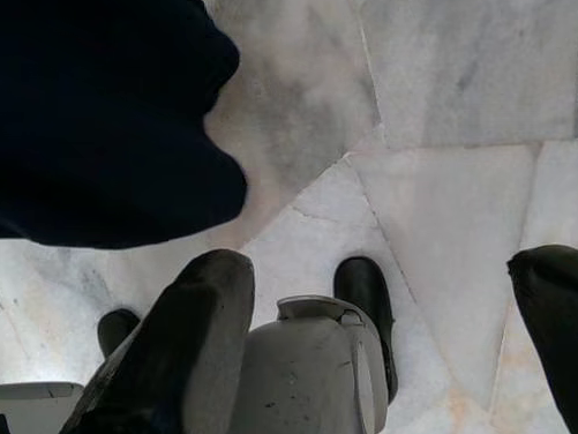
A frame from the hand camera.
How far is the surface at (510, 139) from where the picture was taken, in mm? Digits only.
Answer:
570
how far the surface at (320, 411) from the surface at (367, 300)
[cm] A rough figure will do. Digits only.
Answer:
43
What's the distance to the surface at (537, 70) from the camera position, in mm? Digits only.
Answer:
560
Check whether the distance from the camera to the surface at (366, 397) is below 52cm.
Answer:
Yes.
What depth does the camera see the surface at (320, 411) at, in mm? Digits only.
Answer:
159
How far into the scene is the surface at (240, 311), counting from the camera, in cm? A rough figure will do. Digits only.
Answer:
9
